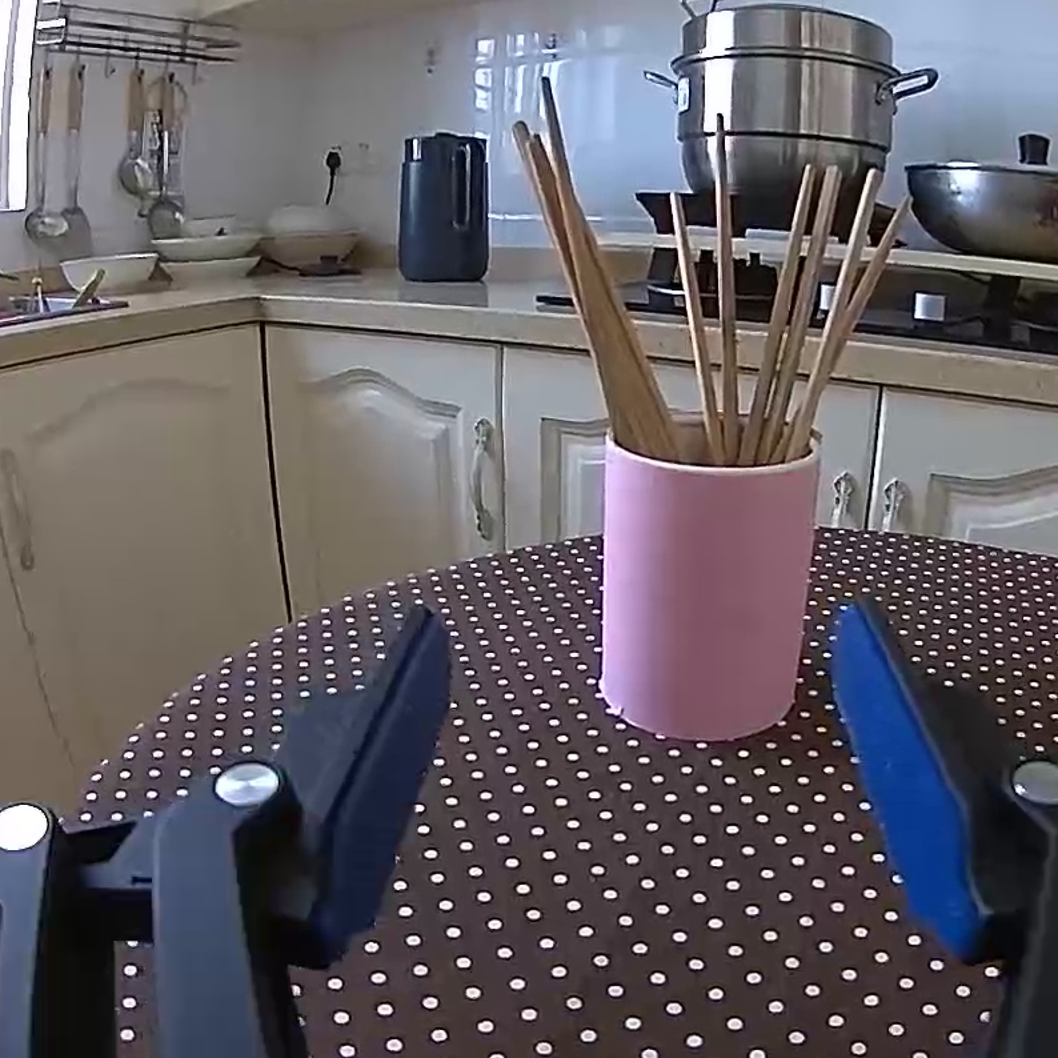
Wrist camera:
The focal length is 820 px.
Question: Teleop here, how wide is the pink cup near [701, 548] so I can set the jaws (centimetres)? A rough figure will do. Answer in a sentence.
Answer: The span of the pink cup near [701, 548] from edge to edge is 8 centimetres.

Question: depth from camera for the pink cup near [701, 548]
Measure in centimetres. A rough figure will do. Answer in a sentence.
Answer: The pink cup near [701, 548] appears at a camera distance of 28 centimetres.

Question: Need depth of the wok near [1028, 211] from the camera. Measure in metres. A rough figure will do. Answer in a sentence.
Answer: The wok near [1028, 211] appears at a camera distance of 0.78 metres.

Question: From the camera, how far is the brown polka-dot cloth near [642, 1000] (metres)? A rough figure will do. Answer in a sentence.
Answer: The brown polka-dot cloth near [642, 1000] is at a depth of 0.18 metres.

